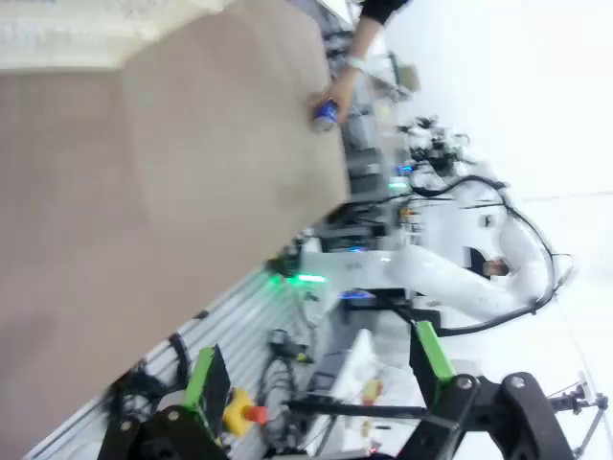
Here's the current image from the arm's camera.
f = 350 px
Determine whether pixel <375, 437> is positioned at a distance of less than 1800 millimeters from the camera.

Yes.

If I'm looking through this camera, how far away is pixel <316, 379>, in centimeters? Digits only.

112.2

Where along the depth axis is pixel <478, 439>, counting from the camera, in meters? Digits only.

1.902

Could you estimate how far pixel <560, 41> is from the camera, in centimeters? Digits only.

280.2

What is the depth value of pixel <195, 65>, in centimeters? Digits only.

47.5

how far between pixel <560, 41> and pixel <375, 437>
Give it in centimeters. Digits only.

436.8

